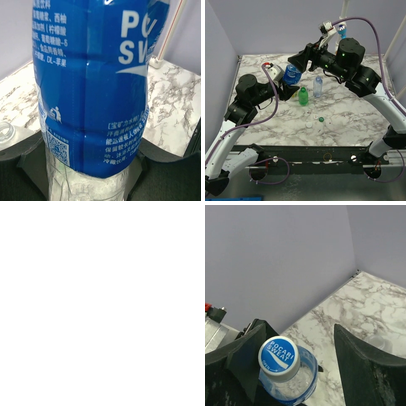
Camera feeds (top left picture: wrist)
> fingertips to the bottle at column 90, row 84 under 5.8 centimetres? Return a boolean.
false
